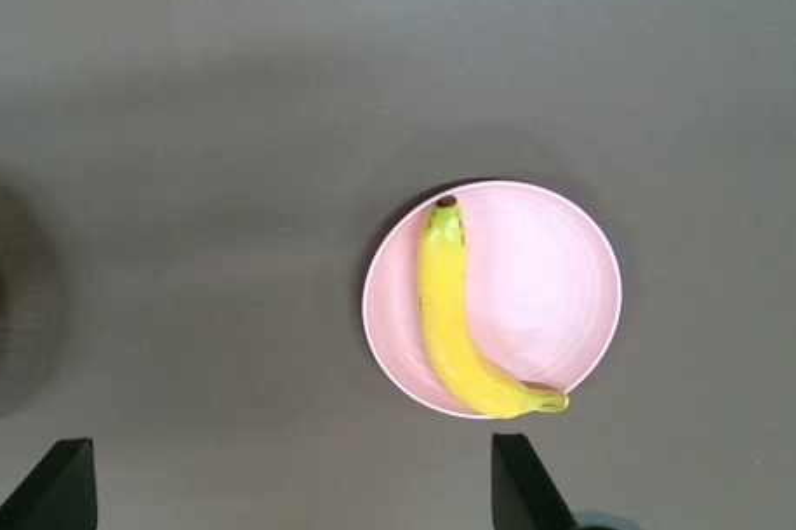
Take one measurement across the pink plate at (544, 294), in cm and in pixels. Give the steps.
True size ~ 20.0 cm
Opposite edges: (366, 335), (615, 256)
Apparent size = sqrt((615 - 366)**2 + (335 - 256)**2) = 261 px
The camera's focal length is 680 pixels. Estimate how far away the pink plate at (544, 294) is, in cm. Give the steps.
Distance = focal length * true size / apparent size = 680 * 20.0 / 261 = 52.1 cm
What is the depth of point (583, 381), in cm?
56.0
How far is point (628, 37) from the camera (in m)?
0.48
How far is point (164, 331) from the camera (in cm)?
55.2
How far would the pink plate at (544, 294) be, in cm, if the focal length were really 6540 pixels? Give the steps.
Distance = focal length * true size / apparent size = 6540 * 20.0 / 261 = 501.1 cm
